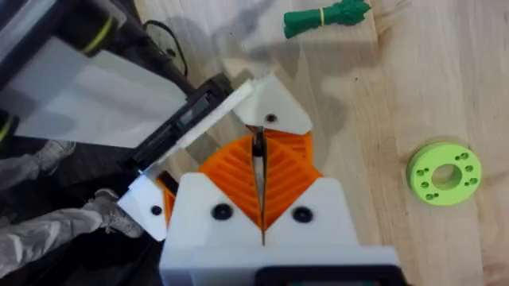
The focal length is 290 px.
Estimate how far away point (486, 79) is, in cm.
36.6
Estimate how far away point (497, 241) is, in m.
0.425
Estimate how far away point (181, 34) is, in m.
0.385
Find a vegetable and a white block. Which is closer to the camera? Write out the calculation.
Vegetable: pixel (326, 14), depth ≈ 34.0 cm
White block: pixel (270, 111), depth ≈ 22.0 cm
Depths: 22.0 < 34.0
Closer: white block
